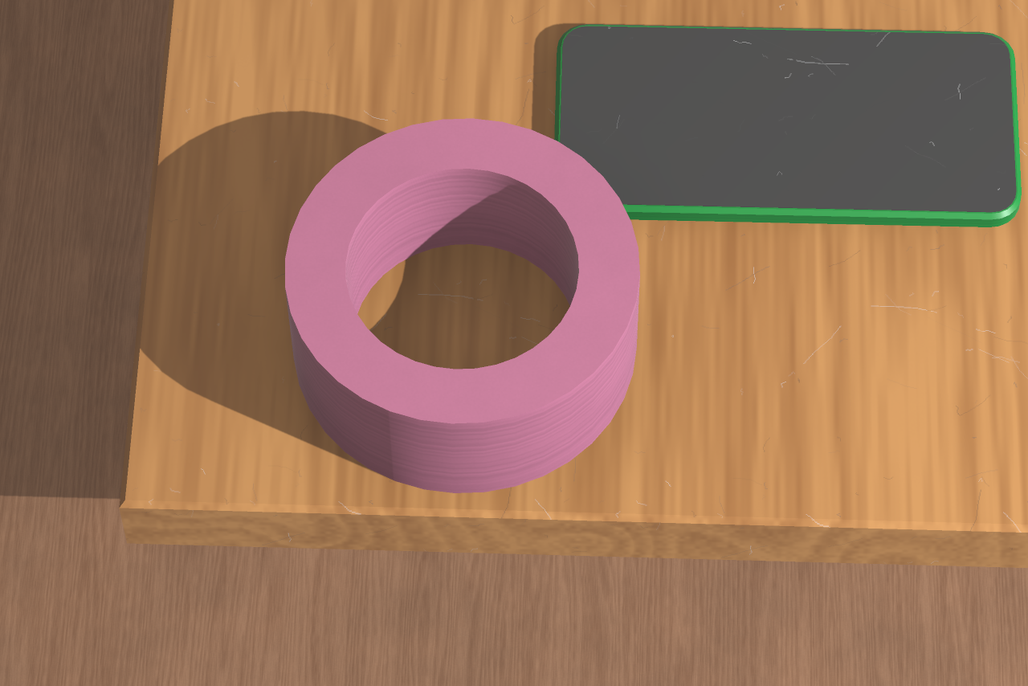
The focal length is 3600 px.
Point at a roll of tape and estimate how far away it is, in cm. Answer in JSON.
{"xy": [459, 205], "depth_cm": 120.8}
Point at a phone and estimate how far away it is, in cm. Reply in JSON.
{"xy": [795, 123], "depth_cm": 124.4}
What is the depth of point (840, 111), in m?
1.246
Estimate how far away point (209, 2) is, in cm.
128.1
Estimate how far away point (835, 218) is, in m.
1.228
